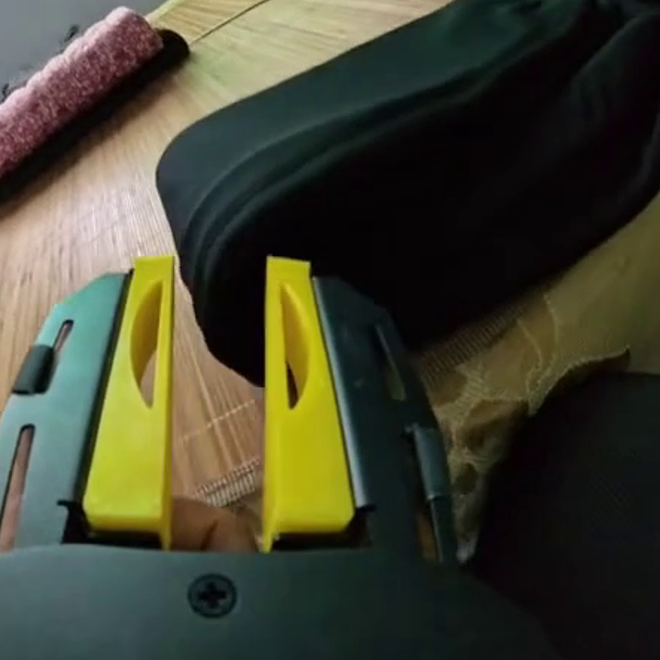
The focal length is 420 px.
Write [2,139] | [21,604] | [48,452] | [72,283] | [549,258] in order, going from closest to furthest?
[21,604] → [48,452] → [549,258] → [72,283] → [2,139]

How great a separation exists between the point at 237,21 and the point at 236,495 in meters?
0.875

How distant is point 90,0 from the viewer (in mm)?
1629

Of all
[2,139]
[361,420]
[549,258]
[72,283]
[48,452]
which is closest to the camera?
[48,452]

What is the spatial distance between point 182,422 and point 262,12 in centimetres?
80.0

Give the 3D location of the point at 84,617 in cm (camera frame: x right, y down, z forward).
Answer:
(-2.8, 3.9, 4.2)

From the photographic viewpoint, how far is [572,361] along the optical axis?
23.6 cm

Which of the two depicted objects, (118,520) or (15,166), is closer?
(118,520)

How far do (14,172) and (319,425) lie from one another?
0.878 meters

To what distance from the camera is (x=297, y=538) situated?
0.067 m

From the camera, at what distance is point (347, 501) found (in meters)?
0.071

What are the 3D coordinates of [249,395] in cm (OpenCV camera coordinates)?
(-4.8, 4.1, 25.6)

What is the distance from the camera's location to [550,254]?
0.217 meters

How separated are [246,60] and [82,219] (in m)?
0.361

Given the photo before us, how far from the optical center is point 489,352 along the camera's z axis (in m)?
0.231

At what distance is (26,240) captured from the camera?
0.508 metres

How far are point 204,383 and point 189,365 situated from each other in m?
0.021

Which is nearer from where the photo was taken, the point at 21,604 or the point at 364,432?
the point at 21,604

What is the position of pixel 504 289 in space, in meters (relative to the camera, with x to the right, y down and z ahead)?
(0.094, -0.019, 0.220)

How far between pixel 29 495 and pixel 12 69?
9.319 feet

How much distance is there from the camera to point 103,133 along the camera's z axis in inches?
24.60

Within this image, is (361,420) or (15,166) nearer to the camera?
(361,420)

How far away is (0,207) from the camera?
24.44 inches
